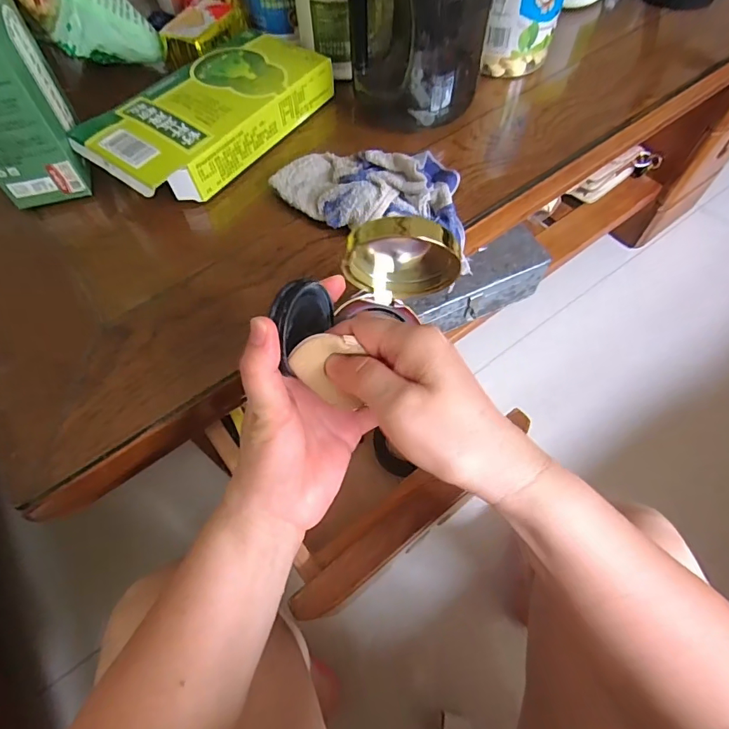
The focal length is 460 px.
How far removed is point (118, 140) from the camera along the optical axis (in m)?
0.397

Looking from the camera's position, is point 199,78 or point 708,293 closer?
point 199,78

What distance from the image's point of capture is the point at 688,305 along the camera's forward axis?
3.343 ft

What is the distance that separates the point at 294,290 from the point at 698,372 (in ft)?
3.379

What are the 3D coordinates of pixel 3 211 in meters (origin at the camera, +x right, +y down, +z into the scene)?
(-0.339, -0.144, 0.431)

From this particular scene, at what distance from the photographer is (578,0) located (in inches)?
22.18

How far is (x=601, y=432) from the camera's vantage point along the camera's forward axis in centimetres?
93.8

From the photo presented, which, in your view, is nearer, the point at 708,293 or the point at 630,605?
the point at 630,605

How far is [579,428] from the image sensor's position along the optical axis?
93.2 centimetres

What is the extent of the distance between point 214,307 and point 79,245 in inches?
6.20

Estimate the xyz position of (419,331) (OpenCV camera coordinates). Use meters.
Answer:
(0.027, -0.016, 0.230)

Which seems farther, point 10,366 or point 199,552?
point 10,366

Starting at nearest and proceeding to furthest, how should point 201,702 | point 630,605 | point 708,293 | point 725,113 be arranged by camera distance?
point 630,605 < point 201,702 < point 725,113 < point 708,293

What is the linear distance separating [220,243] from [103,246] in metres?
0.107

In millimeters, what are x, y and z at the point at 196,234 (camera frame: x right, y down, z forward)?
(-157, -121, 429)

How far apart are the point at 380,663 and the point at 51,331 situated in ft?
2.110

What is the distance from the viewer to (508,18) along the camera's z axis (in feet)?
1.496

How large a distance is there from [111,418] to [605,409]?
91.2cm

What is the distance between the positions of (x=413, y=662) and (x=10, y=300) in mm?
693

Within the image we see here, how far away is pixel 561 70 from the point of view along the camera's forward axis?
0.629m

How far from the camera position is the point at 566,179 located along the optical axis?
466mm

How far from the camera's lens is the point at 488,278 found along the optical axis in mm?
697

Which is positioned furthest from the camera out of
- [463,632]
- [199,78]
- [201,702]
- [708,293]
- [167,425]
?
[708,293]
